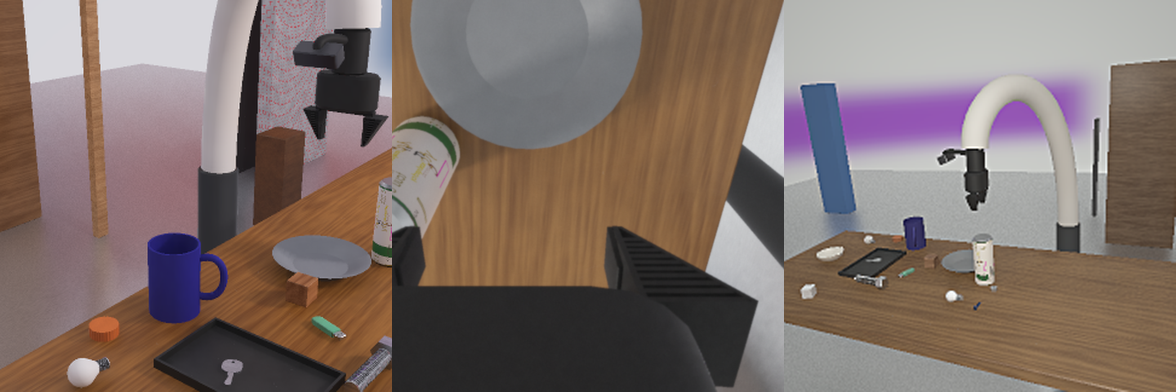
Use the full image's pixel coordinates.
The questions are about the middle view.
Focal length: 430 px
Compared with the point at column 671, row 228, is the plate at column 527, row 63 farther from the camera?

no

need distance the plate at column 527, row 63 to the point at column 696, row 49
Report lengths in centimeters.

12.1 centimeters

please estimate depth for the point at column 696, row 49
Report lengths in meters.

0.313 meters

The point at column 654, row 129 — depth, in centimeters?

33.7 centimeters

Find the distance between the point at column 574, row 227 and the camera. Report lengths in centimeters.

36.9 centimeters

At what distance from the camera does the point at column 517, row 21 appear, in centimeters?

28.8 centimeters

